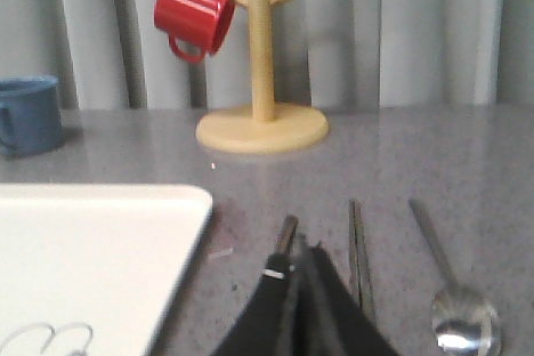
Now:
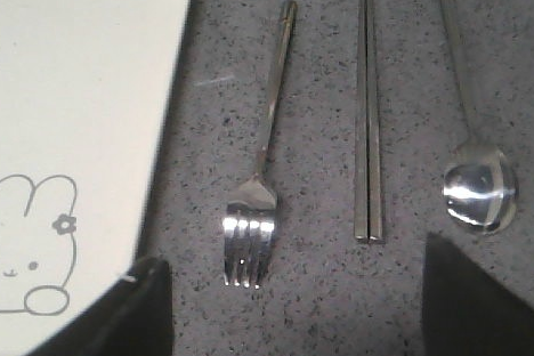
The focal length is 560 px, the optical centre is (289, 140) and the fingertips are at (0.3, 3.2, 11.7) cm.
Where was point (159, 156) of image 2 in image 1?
[171, 312]
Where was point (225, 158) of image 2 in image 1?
[231, 312]
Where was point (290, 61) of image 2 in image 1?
[291, 250]
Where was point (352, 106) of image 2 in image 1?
[345, 277]
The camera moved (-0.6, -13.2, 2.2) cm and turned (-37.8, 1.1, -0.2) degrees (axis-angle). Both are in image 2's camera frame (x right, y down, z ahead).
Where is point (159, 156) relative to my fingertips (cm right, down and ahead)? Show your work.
Same point in image 1: (171, 312)
Lens distortion: small
Corrected for the turn = (171, 312) rotated by (37.8, -1.1, 0.2) degrees = (157, -72)
Disparity in y = -72 - 156 = -228 px
Pixels from centre = -72 - 140 = -212 px
Depth = (focal length * move down - pixels from centre * move ahead) / disparity = (560 * (-13.2) - (-212) * 2.2) / (-228) = (-7392 - (-466.4)) / (-228) = -6925.6 / (-228) = 30.4 cm
Right of the camera = (x - centre x) * depth / focal length = (159 - 289) * 30.4 / 560 = -7.1 cm
Down from the camera = (y - centre y) * depth / focal length = (156 - 140) * 30.4 / 560 = 0.9 cm
From the fingertips = (right, down, depth) - fingertips = (-7.1, 0.9, 30.4) - (0.3, 3.2, 11.7) = (-7.4, -2.3, 18.7) cm
Between the fingers? no
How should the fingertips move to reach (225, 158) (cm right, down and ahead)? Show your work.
Same point in image 1: (231, 312)
Lens distortion: small
Corrected for the turn = (231, 312) rotated by (37.8, -1.1, 0.2) degrees = (218, -72)
Disparity in y = -72 - 158 = -230 px
Pixels from centre = -72 - 140 = -212 px
Depth = (focal length * move down - pixels from centre * move ahead) / disparity = (560 * (-13.2) - (-212) * 2.2) / (-230) = (-7392 - (-466.4)) / (-230) = -6925.6 / (-230) = 30.1 cm
Right of the camera = (x - centre x) * depth / focal length = (225 - 289) * 30.1 / 560 = -3.4 cm
Down from the camera = (y - centre y) * depth / focal length = (158 - 140) * 30.1 / 560 = 1.0 cm
From the fingertips = (right, down, depth) - fingertips = (-3.4, 1.0, 30.1) - (0.3, 3.2, 11.7) = (-3.7, -2.2, 18.4) cm
Between the fingers? no
